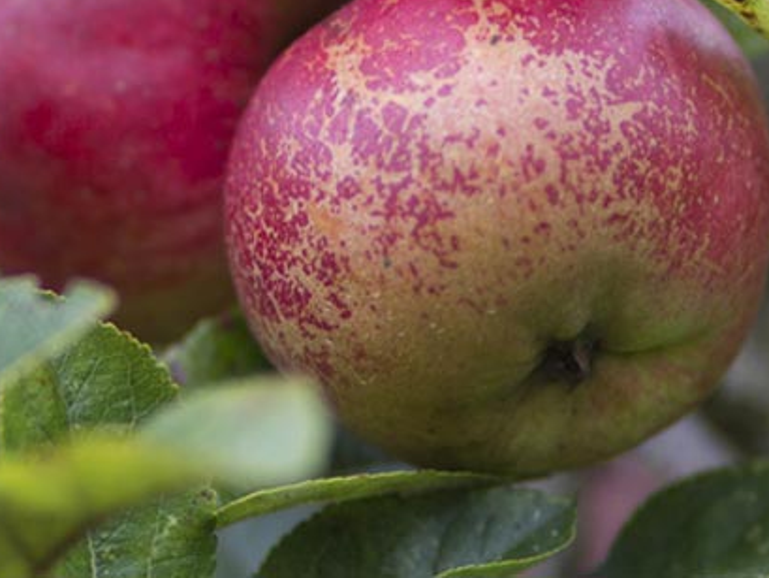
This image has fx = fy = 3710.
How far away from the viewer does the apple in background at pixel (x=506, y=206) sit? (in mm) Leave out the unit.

461

